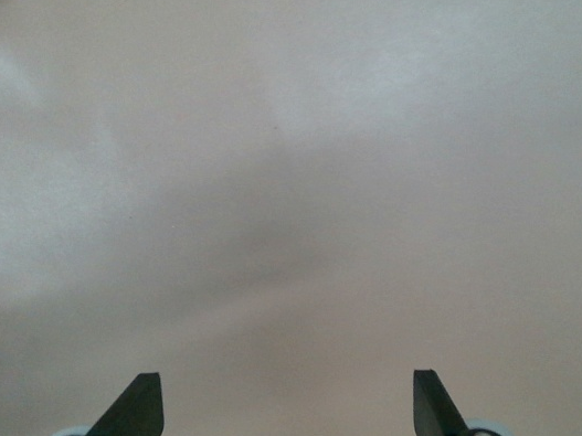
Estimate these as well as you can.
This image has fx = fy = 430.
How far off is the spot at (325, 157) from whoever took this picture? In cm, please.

53.4

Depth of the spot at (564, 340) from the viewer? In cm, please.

56.0

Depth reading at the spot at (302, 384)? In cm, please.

61.8

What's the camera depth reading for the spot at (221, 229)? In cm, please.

57.2

